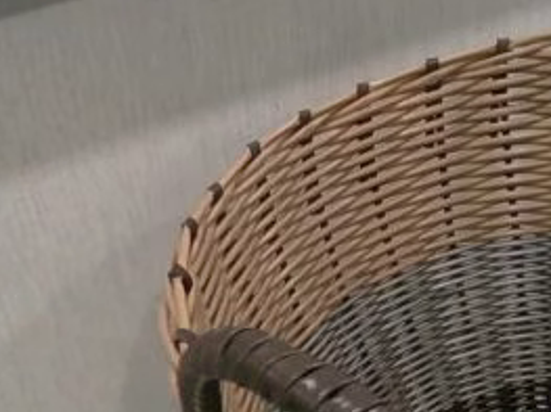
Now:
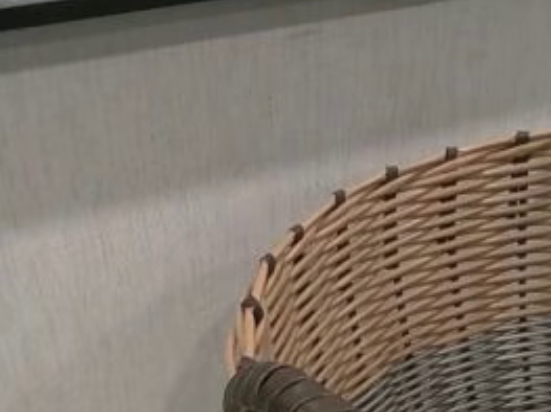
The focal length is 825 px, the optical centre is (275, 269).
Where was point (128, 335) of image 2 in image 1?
[75, 292]
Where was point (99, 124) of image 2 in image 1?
[15, 85]
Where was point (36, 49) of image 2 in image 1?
out of view
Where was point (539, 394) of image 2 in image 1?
[476, 317]
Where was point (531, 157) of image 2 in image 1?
[443, 84]
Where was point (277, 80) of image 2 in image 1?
[193, 22]
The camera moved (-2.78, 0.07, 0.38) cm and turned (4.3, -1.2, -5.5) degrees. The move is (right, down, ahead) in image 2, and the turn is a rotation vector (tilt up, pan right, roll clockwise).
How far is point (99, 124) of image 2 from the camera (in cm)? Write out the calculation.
In image 1: (15, 85)
Lens distortion: small
Without the rotation = (15, 85) rotated by (-4.3, 1.2, 5.5) degrees = (53, 127)
Shift in x = 53 - 99 = -46 px
Pixels from centre = 53 - 275 = -222 px
Depth = (focal length * move right - pixels from centre * move ahead) / shift = (825 * (-2.78) - (-222) * 0.38) / (-46) = (-2293.5 - (-84.36)) / (-46) = -2209.14 / (-46) = 48.0 cm
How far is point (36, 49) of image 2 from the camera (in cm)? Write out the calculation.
In image 1: out of view, so can't triangulate
Depth by eye ~ 43.7 cm
